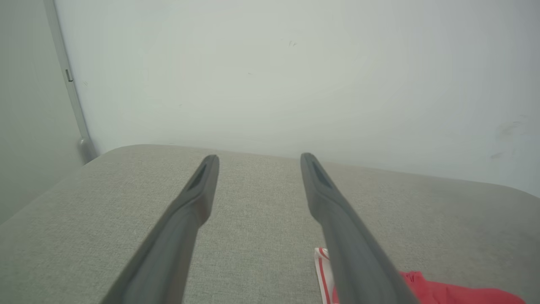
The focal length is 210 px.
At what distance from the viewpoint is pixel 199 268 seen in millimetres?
233

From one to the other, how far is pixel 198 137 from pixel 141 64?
27.7cm

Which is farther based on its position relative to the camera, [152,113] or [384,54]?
[152,113]

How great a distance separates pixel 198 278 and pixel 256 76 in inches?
20.59

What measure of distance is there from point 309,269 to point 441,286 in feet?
0.514

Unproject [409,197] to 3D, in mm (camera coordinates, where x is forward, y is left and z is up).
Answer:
(399, -274, -106)

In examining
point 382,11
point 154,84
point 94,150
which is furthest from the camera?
point 94,150

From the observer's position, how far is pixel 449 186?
18.03 inches

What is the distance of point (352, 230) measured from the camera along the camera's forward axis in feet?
0.212

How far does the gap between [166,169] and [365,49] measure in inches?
23.17

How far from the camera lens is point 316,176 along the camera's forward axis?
0.089 meters

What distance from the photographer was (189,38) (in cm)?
58.0

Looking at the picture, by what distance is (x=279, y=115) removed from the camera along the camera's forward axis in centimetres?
65.5

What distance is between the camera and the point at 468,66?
1.873 feet

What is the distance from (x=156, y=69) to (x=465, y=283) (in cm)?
80.5

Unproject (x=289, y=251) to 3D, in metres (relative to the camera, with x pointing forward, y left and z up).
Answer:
(0.265, -0.026, -0.140)

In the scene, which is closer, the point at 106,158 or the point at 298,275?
the point at 298,275

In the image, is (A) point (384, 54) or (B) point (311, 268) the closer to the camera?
(B) point (311, 268)

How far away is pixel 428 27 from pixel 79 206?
0.862 metres

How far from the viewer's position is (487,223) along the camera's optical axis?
349 millimetres

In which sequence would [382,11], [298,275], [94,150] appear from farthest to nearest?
[94,150] > [382,11] > [298,275]

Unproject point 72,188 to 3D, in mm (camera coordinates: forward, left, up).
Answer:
(337, 333, -77)

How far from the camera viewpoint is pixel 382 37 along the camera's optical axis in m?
0.559
